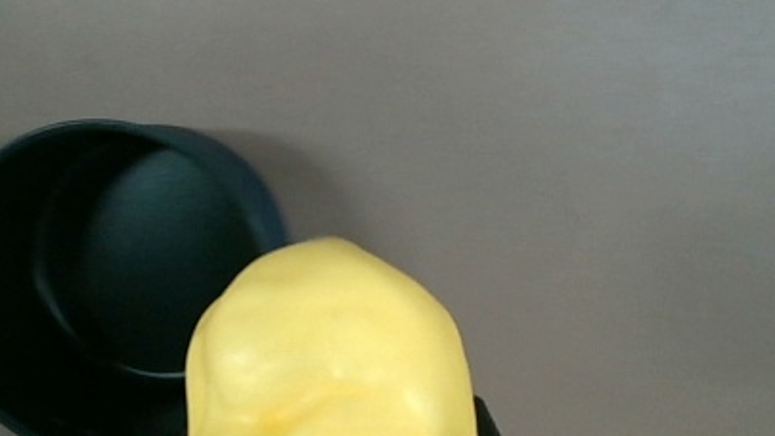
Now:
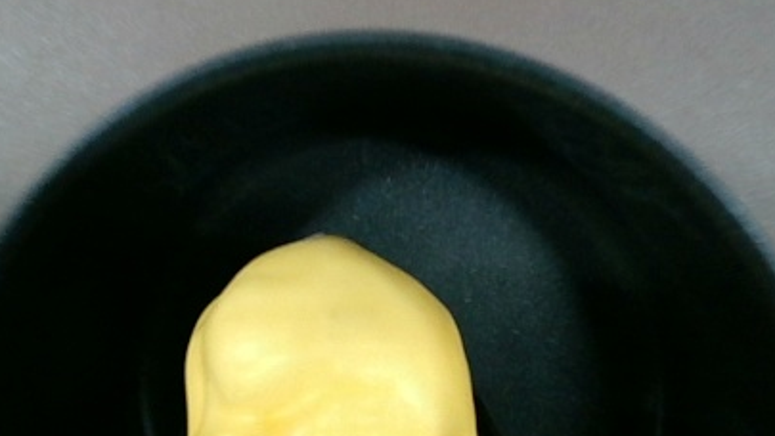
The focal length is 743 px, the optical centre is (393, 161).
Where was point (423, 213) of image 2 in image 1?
[162, 174]
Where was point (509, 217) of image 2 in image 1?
[202, 172]
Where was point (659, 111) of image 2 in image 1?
[270, 113]
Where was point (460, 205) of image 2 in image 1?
[179, 169]
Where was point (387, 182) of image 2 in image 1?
[143, 161]
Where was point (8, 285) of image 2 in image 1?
out of view
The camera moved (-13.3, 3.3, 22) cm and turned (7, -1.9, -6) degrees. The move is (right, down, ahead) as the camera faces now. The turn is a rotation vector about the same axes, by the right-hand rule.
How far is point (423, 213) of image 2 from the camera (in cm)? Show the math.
In image 1: (162, 174)
Lens distortion: small
With the camera's turn undone = (162, 174) rotated by (-7, 1.9, 6) degrees = (182, 242)
Parallax in x = 182 - 423 = -241 px
Pixels from centre = 182 - 393 = -211 px
Depth = (focal length · move right - pixels from centre · move ahead) / parallax = (743 · (-13.3) - (-211) · 22) / (-241) = (-9881.9 - (-4642)) / (-241) = -5239.9 / (-241) = 21.7 cm
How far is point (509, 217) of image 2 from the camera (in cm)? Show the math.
In image 1: (202, 172)
Lens distortion: small
With the camera's turn undone = (202, 172) rotated by (-7, 1.9, 6) degrees = (222, 244)
Parallax in x = 222 - 509 = -287 px
Pixels from centre = 222 - 393 = -171 px
Depth = (focal length · move right - pixels from centre · move ahead) / parallax = (743 · (-13.3) - (-171) · 22) / (-287) = (-9881.9 - (-3762)) / (-287) = -6119.9 / (-287) = 21.3 cm
